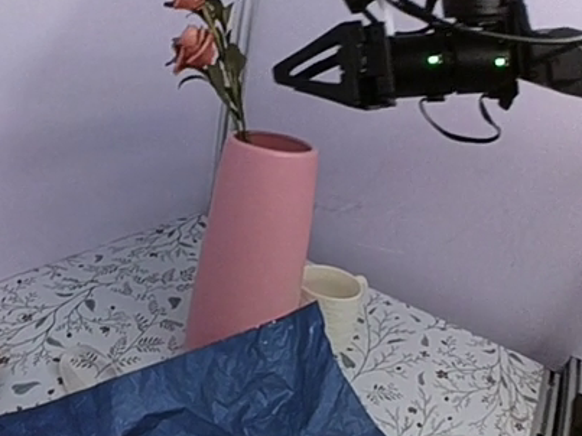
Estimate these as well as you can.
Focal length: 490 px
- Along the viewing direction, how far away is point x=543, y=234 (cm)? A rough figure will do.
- 71cm
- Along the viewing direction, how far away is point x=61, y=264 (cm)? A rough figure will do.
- 69cm
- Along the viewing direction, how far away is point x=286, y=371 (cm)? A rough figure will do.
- 47cm
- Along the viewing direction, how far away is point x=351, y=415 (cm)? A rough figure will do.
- 49cm
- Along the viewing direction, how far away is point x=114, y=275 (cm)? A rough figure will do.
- 70cm
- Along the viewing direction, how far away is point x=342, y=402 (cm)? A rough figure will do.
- 50cm
